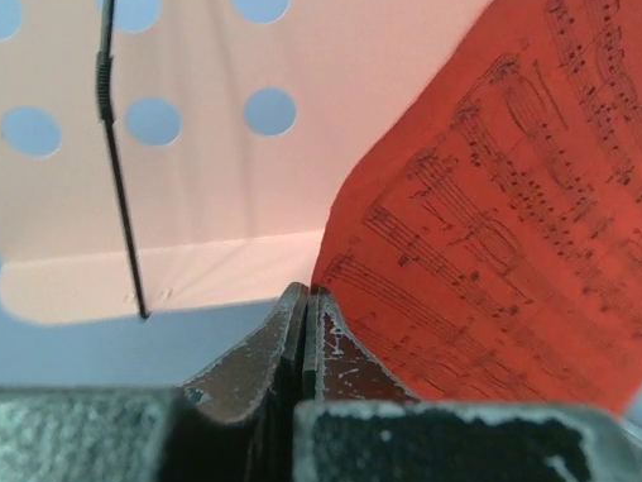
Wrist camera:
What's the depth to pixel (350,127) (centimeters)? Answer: I'd estimate 21.6 centimeters.
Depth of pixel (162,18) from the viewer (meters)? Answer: It's roughly 0.177 meters from the lens.
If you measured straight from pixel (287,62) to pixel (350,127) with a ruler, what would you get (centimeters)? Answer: Just about 3.7 centimeters.
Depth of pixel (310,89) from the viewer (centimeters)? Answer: Its depth is about 20.3 centimeters.
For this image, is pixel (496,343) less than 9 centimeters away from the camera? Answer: Nope.
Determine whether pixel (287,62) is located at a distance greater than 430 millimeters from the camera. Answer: Nope.
